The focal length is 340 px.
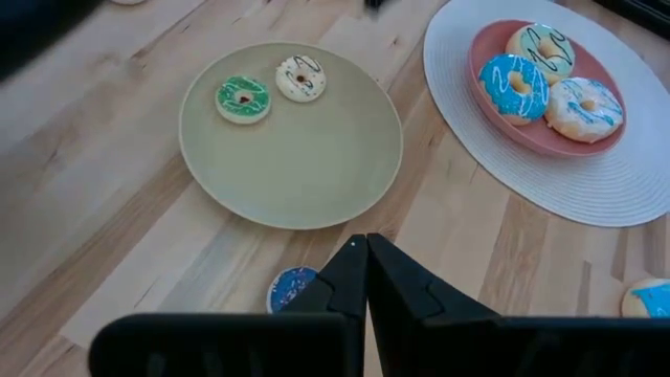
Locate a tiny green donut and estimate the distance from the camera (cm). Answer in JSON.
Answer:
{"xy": [243, 98], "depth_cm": 30.6}

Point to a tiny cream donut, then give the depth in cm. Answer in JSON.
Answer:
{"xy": [302, 78], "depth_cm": 32.9}

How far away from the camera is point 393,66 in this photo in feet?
1.288

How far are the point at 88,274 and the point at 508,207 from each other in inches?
14.48

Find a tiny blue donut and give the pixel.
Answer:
(290, 290)

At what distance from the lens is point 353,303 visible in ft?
0.207

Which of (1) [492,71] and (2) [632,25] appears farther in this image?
(2) [632,25]

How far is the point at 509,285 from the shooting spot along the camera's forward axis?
305 millimetres

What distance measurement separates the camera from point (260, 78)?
0.332 metres

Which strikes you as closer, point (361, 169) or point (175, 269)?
point (175, 269)

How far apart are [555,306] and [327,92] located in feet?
0.970

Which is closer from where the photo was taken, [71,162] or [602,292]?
[71,162]

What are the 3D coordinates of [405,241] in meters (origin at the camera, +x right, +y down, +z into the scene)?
(0.061, 0.044, 0.302)

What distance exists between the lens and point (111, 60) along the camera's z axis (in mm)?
319

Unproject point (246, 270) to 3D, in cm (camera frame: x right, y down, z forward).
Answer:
(-7.1, 6.1, 26.4)

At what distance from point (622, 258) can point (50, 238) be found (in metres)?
0.513

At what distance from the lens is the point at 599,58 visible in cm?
48.7

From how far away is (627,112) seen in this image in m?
0.445

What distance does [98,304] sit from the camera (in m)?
0.235

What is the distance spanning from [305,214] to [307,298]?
218 millimetres
